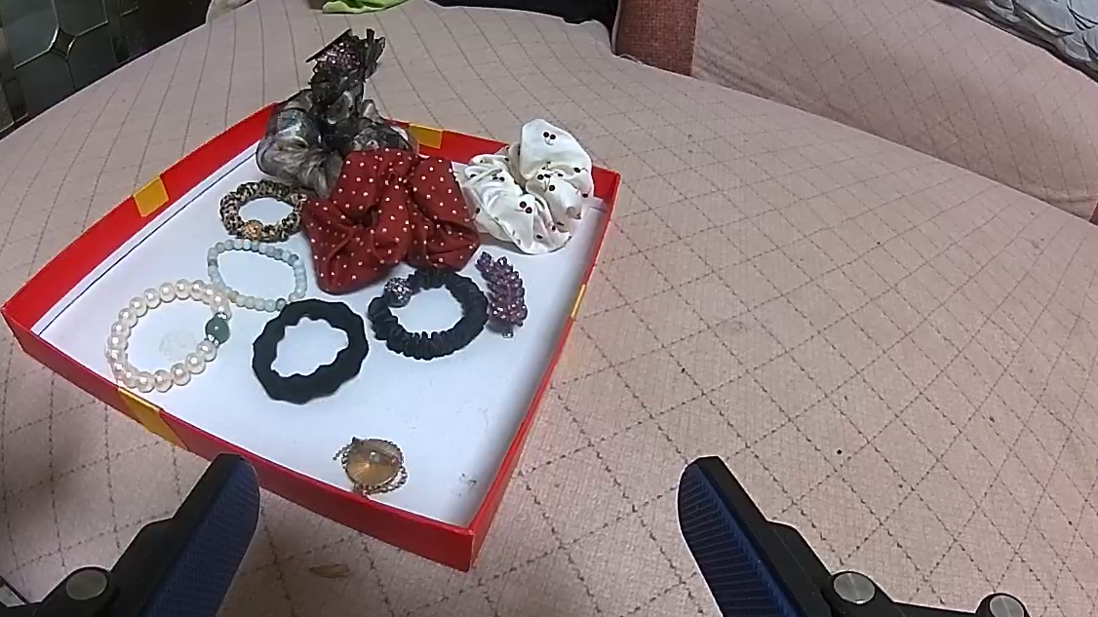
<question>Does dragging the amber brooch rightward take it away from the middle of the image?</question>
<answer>No</answer>
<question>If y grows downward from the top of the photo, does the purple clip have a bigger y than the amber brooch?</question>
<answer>No</answer>
